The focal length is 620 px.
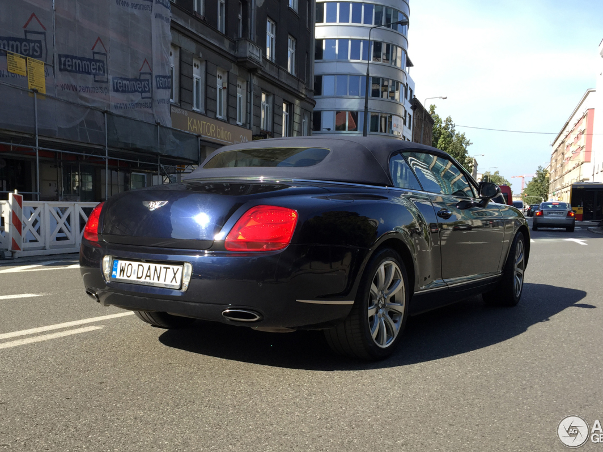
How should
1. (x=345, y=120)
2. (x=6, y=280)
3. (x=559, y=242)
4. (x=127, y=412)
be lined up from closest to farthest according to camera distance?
1. (x=127, y=412)
2. (x=6, y=280)
3. (x=559, y=242)
4. (x=345, y=120)

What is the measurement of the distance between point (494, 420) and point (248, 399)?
45.2 inches

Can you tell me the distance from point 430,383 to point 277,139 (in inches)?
93.1

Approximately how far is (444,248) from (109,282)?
2365 mm

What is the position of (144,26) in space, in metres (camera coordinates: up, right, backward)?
(6.03, -4.75, -18.61)

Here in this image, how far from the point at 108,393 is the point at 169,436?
65 centimetres

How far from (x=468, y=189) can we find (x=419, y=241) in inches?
61.2

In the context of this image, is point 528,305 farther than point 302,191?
Yes

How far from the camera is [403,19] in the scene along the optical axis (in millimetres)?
52176

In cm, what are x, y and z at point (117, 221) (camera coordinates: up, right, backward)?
(3, -110, -369)

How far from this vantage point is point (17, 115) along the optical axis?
41.8ft

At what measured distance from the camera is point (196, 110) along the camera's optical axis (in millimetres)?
22666

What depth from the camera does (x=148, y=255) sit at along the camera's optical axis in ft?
11.3

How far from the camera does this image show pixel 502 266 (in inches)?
227

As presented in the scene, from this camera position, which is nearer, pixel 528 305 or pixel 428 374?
pixel 428 374

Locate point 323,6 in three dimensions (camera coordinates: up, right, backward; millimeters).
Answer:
(17027, 1683, -48319)

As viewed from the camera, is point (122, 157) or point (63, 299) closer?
point (63, 299)

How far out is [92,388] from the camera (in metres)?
3.08

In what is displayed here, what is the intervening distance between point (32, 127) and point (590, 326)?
11.8 m

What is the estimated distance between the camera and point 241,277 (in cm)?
322

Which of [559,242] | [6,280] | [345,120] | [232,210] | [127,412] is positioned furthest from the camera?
[345,120]

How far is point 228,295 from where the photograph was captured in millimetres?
3236

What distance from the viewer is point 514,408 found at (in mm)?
3055
